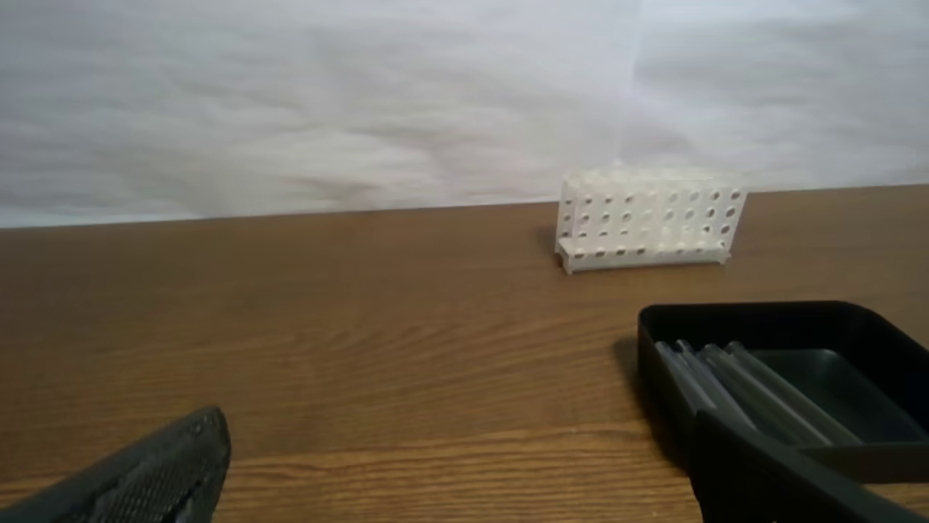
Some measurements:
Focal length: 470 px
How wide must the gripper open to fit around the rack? 9.7 cm
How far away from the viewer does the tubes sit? 33.5 cm
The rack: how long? 18.6 cm
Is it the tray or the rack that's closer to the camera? the tray
